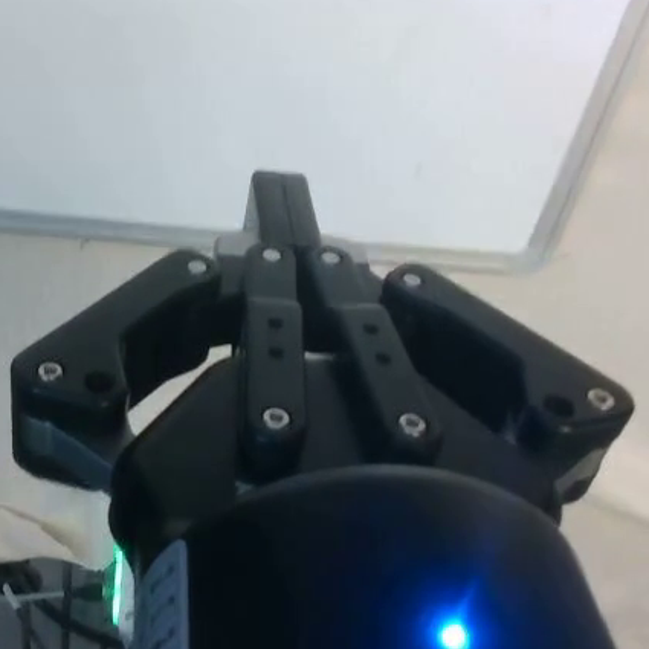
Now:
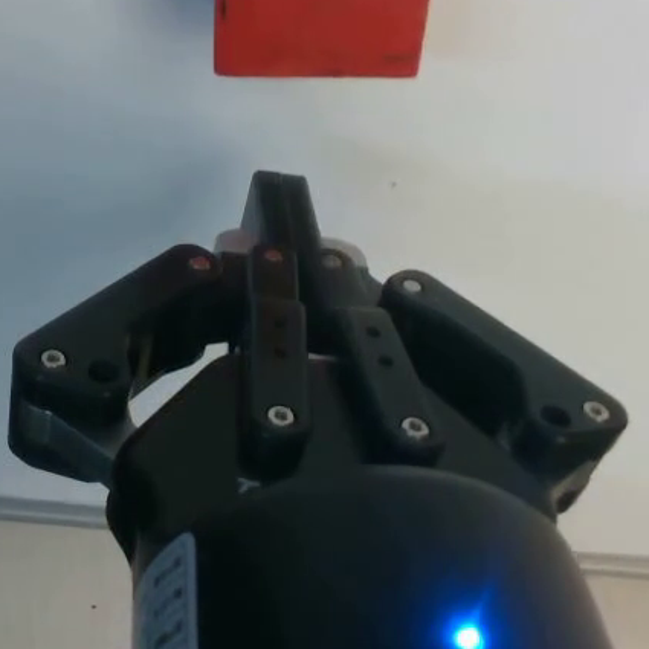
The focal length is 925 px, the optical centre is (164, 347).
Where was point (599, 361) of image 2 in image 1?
[418, 69]
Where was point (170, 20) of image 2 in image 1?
out of view
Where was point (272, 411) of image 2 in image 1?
moved
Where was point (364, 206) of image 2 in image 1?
out of view
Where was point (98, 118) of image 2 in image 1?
out of view
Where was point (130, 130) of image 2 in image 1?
out of view
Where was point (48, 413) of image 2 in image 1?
moved
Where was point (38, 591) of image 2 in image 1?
[26, 308]
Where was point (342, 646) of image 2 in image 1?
on the gripper
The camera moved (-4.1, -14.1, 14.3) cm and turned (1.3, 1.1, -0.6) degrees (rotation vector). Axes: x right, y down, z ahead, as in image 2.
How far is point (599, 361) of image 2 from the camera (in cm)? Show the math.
Match in image 1: (418, 69)
Lens distortion: small
Without the rotation = (418, 69) rotated by (-1.3, -1.1, 0.6) degrees = (400, 96)
Parallax in y = 96 - 361 = -265 px
Pixels from centre = 96 - 347 = -251 px
Depth = (focal length * move down - pixels from centre * move ahead) / parallax = (925 * (-14.1) - (-251) * 14.3) / (-265) = (-13042.5 - (-3589.3)) / (-265) = -9453.2 / (-265) = 35.7 cm
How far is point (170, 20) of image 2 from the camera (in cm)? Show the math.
Match in image 1: out of view, so can't triangulate
Depth by eye ~ 27.5 cm
